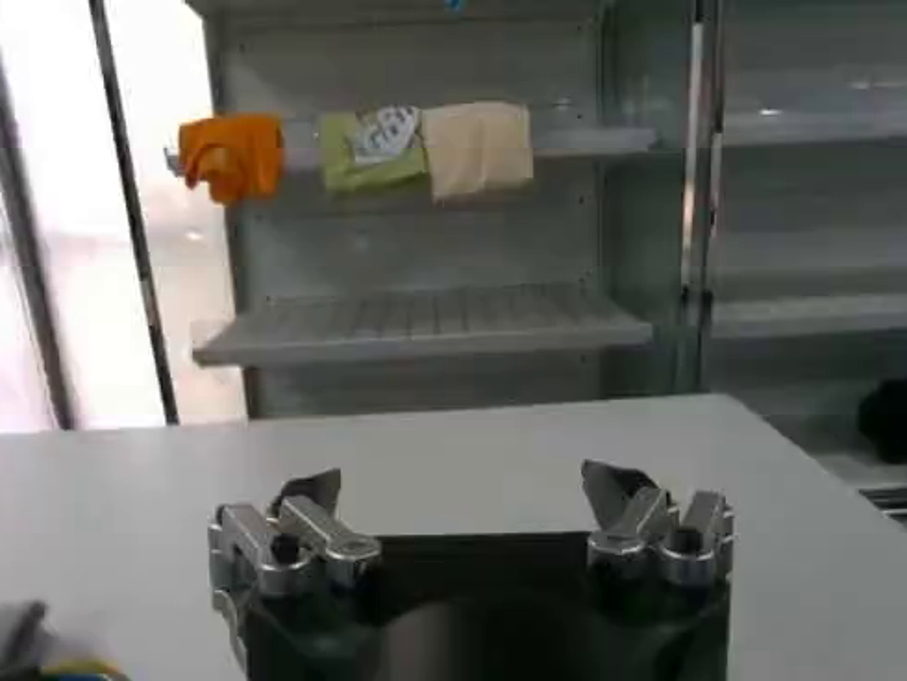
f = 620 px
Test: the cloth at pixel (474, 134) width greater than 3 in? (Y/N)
Y
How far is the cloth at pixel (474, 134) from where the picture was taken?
About 43.4 in.
